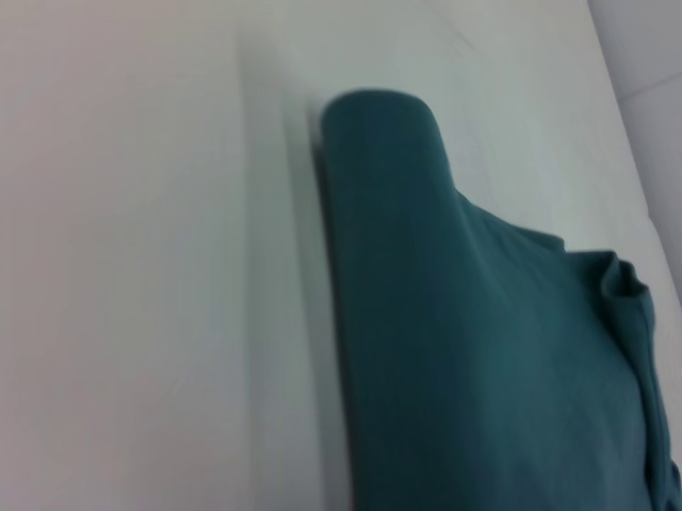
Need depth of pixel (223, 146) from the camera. about 8 inches
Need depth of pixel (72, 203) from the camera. about 6 inches
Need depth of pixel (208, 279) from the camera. about 7 inches
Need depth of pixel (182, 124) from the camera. about 8 inches
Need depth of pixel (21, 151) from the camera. about 6 inches
